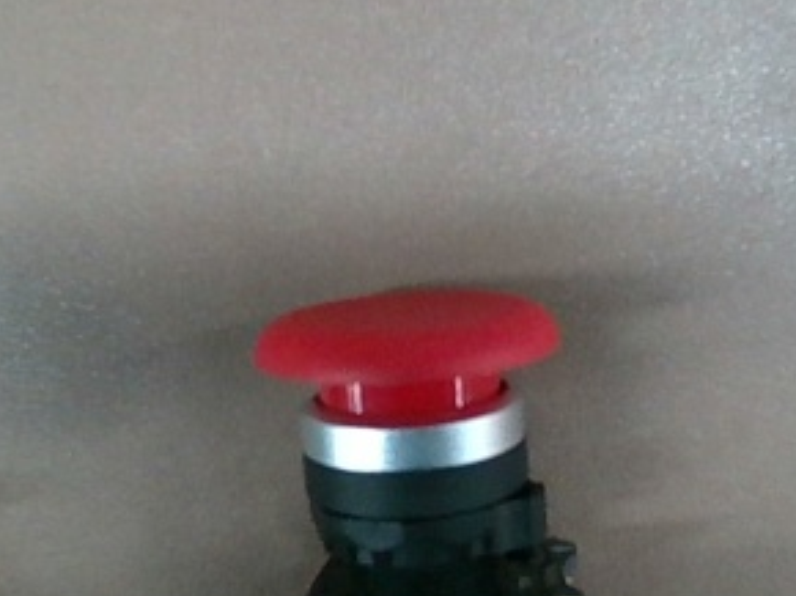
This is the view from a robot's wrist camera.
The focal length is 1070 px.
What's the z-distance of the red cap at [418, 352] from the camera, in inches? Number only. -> 5.2
